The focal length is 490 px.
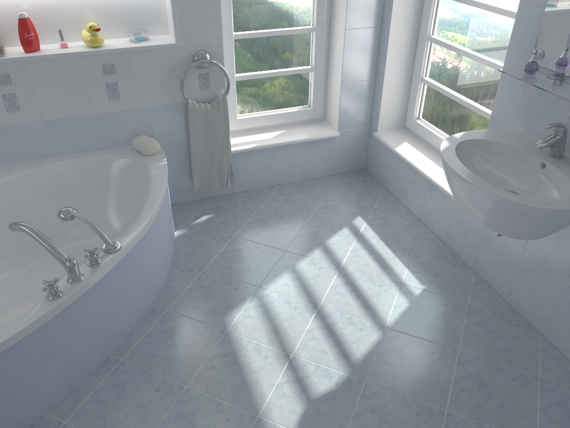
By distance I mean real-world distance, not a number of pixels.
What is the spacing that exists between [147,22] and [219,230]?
4.08ft

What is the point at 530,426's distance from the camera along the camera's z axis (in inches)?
75.0

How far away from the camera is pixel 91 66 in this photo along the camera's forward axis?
2591 mm

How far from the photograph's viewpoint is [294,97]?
3338mm

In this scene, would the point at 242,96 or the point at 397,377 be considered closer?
the point at 397,377

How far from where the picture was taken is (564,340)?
218cm

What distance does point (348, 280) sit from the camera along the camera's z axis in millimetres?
2597

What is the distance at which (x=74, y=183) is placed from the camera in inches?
109

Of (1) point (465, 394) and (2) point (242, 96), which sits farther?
(2) point (242, 96)

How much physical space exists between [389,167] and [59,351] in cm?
226

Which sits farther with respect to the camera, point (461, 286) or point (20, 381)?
point (461, 286)

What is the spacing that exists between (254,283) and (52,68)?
59.7 inches

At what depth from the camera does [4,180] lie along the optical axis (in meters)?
2.59

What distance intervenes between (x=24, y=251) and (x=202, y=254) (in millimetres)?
936

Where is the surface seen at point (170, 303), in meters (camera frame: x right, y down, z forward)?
(-0.57, 0.44, 2.44)

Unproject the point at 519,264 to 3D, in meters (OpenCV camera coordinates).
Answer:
(1.11, 0.24, 2.35)

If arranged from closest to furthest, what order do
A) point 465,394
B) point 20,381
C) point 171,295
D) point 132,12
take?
1. point 20,381
2. point 465,394
3. point 171,295
4. point 132,12

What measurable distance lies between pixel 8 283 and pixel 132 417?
1.10 meters

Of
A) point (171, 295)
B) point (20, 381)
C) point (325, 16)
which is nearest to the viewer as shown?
point (20, 381)

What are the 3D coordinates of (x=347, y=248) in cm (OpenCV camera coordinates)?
(35, 20, 282)

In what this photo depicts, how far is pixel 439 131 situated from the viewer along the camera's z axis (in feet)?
10.0

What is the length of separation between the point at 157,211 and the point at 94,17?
115 cm

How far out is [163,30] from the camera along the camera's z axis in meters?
2.81
